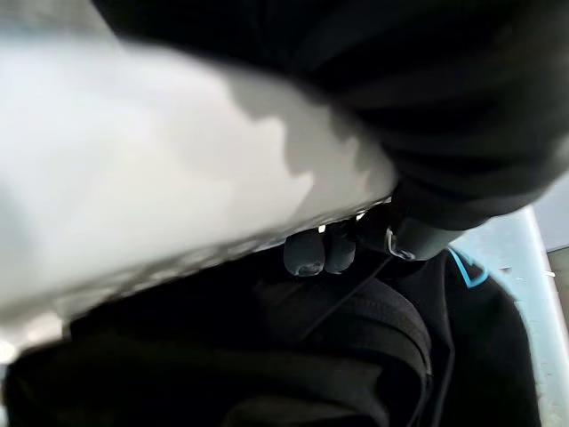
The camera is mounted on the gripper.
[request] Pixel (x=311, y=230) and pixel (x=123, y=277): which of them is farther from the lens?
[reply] The farther one is pixel (x=311, y=230).
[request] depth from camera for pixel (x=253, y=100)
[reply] The depth is 6.0 cm.
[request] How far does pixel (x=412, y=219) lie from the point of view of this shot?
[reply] It's 9.6 cm away.
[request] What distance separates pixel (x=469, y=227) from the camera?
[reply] Around 8.9 cm.
